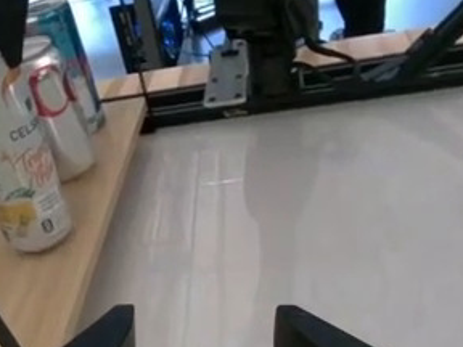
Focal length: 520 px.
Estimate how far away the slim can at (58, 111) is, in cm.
45.5
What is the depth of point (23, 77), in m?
0.353
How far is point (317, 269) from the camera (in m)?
0.402
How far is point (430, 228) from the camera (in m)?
0.404
